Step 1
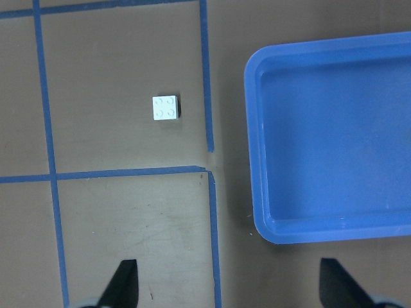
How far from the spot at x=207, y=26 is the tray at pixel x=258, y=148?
20.4 cm
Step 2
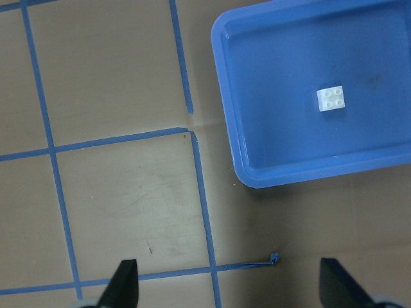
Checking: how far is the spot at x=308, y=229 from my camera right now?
48.7 cm, roughly.
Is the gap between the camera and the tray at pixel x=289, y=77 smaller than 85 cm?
yes
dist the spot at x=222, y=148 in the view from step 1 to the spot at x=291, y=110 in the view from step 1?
~12.0 cm
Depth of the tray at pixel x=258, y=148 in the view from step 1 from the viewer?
I'd estimate 41.6 cm.
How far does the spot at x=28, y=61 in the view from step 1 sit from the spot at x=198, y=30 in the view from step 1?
My estimate is 27.9 cm.
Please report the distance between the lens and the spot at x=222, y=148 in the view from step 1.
It's roughly 46.2 cm from the lens.
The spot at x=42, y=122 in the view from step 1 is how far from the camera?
Maybe 47.9 cm.
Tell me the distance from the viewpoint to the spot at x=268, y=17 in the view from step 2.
It's about 44.2 cm away.
